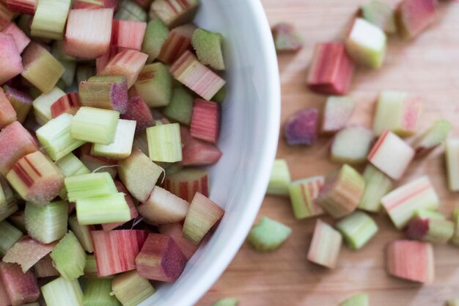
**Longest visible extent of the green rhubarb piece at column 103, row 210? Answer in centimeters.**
~1.7 cm

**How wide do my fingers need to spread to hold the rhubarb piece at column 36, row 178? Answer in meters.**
~0.016 m

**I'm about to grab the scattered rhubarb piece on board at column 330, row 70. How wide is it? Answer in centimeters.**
~1.8 cm

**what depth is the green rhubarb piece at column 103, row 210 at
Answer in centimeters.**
~29.2 cm

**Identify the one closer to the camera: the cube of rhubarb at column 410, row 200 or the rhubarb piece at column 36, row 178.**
the rhubarb piece

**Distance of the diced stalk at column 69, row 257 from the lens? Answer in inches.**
~11.7 in

